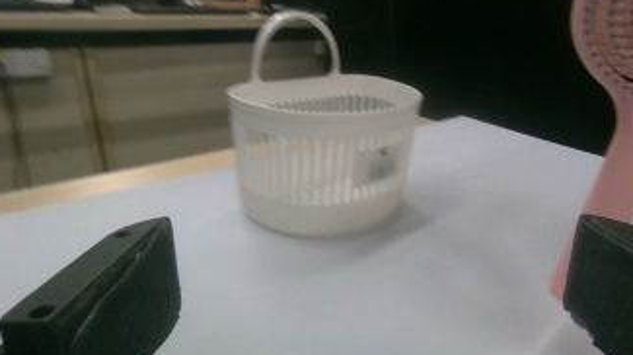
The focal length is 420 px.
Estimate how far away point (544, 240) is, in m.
0.34
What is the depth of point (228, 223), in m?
0.34
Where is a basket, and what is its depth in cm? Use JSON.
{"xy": [322, 127], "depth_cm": 28.1}
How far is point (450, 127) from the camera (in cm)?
60.2
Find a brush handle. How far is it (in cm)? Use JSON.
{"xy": [612, 201], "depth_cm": 20.1}
